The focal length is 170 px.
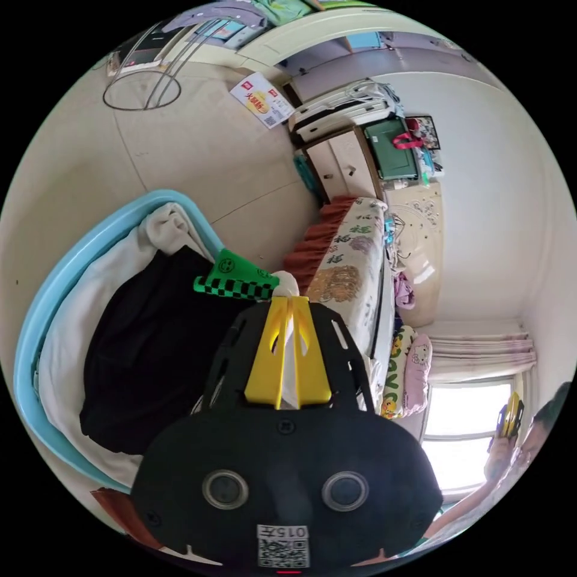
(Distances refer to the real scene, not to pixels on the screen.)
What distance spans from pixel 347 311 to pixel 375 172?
0.940 meters

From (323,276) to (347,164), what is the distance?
80.6cm

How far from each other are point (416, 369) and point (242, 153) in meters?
1.858

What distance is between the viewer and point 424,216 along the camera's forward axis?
106.8 cm

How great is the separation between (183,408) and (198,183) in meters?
0.621

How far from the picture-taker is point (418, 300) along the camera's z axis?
1619 millimetres

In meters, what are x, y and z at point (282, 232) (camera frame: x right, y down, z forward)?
(-0.037, -0.301, 0.794)

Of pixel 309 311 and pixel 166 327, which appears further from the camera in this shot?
pixel 166 327

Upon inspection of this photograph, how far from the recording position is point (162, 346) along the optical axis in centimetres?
19.8

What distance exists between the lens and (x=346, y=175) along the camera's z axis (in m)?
0.821

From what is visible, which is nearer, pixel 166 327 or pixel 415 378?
pixel 166 327

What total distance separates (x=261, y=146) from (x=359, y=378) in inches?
38.68

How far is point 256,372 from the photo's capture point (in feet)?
0.229

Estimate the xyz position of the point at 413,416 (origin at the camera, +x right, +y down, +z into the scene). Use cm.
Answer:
(125.8, 123.6, 115.6)

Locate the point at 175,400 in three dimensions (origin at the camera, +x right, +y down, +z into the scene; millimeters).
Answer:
(-179, 165, 195)

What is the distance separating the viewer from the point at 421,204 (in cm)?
101.6

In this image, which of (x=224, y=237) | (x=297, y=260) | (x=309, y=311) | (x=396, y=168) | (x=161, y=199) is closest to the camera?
(x=309, y=311)

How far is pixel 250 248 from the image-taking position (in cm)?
64.5

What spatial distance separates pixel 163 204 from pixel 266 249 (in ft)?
1.836

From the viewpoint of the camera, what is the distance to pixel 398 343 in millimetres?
1319

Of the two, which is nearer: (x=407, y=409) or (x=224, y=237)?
(x=224, y=237)

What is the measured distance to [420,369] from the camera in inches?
42.50

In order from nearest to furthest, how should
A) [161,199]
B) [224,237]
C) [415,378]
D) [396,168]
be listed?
[161,199]
[224,237]
[396,168]
[415,378]
